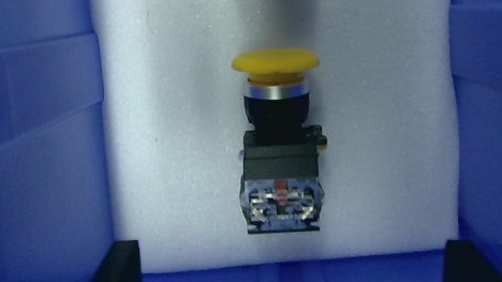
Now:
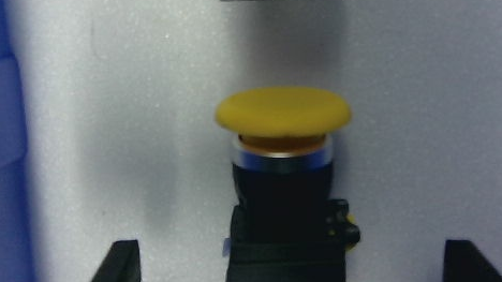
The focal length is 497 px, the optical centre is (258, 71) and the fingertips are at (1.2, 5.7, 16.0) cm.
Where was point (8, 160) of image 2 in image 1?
[90, 103]
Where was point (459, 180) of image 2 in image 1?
[398, 112]
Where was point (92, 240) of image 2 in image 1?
[149, 159]
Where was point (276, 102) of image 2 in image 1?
[271, 58]
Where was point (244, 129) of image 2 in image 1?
[249, 69]
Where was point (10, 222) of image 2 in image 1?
[94, 144]
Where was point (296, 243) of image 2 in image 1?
[285, 145]
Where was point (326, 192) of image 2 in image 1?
[304, 113]
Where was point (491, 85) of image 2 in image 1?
[417, 45]
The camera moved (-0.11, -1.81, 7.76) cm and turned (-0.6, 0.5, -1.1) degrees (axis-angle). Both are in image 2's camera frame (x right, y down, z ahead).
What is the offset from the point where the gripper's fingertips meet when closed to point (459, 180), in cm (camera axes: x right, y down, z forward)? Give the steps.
Match in image 1: (398, 112)
Lens distortion: small
Without the rotation = (398, 112) rotated by (0.6, -0.5, 1.1) degrees = (392, 109)
Shift in y = 109 − 180 = -71 px
Pixels from centre = 109 − 71 = 38 px
Depth = (focal length × move down − pixels from centre × move ahead) ÷ shift = (497 × (-1.81) − 38 × 7.76) ÷ (-71) = (-899.57 − 294.88) ÷ (-71) = -1194.45 ÷ (-71) = 16.8 cm
Right of the camera = (x − centre x) × depth ÷ focal length = (459 − 258) × 16.8 ÷ 497 = 6.8 cm
Down from the camera = (y − centre y) × depth ÷ focal length = (180 − 71) × 16.8 ÷ 497 = 3.7 cm
Offset = (right, down, depth) − fingertips = (6.8, 3.7, 16.8) − (1.2, 5.7, 16.0) = (5.6, -2.0, 0.8) cm
If I closed now, would that point be between the fingertips? no
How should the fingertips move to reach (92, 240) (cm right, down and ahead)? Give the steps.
Match in image 1: (149, 159)
Lens distortion: small
Without the rotation = (149, 159) rotated by (0.6, -0.5, 1.1) degrees = (143, 152)
Shift in y = 152 − 240 = -88 px
Pixels from centre = 152 − 71 = 81 px
Depth = (focal length × move down − pixels from centre × move ahead) ÷ shift = (497 × (-1.81) − 81 × 7.76) ÷ (-88) = (-899.57 − 628.56) ÷ (-88) = -1528.13 ÷ (-88) = 17.4 cm
Right of the camera = (x − centre x) × depth ÷ focal length = (92 − 258) × 17.4 ÷ 497 = -5.8 cm
Down from the camera = (y − centre y) × depth ÷ focal length = (240 − 71) × 17.4 ÷ 497 = 5.9 cm
Offset = (right, down, depth) − fingertips = (-5.8, 5.9, 17.4) − (1.2, 5.7, 16.0) = (-7.0, 0.2, 1.4) cm
If I closed now, would that point be between the fingertips? no
